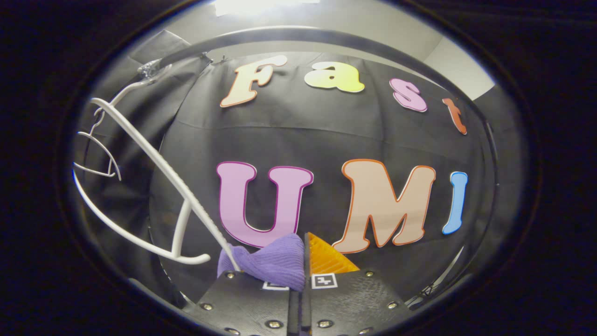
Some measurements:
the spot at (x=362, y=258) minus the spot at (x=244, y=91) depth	-12.1 centimetres
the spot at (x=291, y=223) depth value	38.8 centimetres
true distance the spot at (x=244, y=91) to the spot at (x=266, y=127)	23.6 centimetres
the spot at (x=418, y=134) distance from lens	40.1 centimetres
